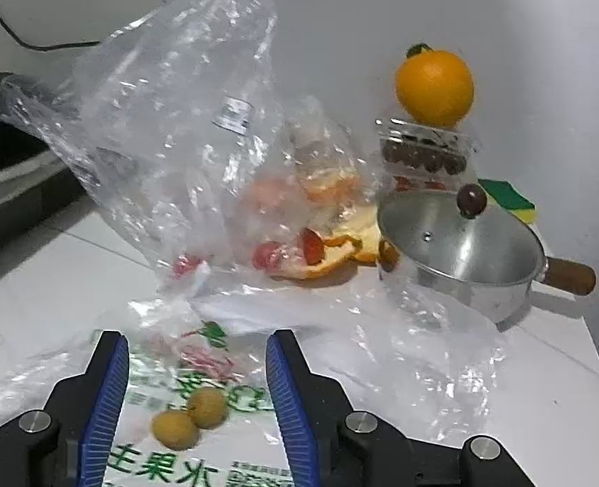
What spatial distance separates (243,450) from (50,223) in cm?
37.4

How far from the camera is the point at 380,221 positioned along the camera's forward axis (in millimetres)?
379

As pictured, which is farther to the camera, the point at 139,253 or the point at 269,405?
the point at 139,253

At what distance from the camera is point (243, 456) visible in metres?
0.241

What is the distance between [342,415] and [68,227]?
464 millimetres

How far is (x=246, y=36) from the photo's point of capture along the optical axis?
0.337m

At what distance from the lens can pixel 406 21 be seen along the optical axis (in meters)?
0.517

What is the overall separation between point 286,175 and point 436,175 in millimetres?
215

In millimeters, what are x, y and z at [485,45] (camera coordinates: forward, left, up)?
(511, -276, 265)

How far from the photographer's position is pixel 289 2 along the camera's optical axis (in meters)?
0.529

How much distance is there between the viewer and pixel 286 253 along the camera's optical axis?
0.380 m

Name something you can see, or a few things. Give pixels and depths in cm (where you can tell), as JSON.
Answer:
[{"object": "clear box", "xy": [423, 151]}, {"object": "small steel pot", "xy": [457, 255], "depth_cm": 34.3}, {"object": "flat printed plastic bag", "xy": [202, 469], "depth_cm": 22.9}, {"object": "crumpled clear bag", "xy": [175, 110]}]

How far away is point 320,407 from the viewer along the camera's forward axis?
3.45 inches

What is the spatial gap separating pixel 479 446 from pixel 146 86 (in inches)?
13.55

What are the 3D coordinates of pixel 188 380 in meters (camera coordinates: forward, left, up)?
(0.285, 0.075, -0.099)

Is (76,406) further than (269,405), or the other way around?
(269,405)

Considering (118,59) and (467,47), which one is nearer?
(118,59)

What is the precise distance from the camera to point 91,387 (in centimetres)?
8.0
